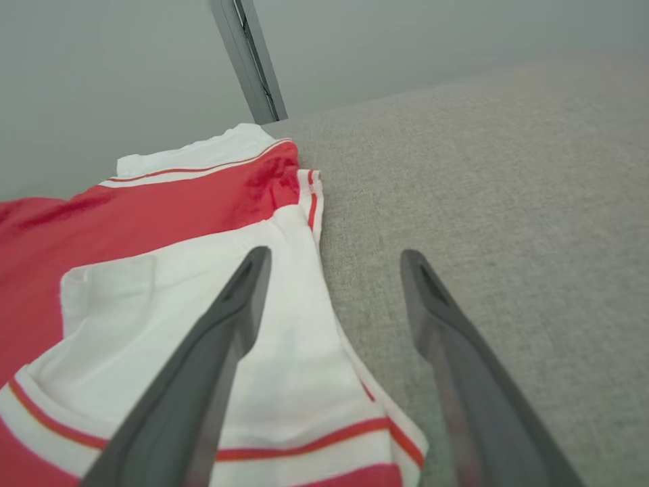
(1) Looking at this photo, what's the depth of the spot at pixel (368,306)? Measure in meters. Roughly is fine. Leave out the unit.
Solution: 0.14
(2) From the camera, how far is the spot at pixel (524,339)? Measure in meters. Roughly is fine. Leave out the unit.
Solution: 0.12
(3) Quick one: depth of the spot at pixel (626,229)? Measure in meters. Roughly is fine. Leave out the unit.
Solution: 0.14
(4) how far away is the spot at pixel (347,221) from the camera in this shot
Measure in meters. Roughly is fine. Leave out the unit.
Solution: 0.18
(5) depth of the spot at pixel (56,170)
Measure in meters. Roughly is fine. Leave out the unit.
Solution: 0.69
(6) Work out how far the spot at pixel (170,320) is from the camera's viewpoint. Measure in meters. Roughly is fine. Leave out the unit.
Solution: 0.15
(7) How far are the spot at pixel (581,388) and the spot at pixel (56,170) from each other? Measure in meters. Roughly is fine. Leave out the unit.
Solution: 0.89
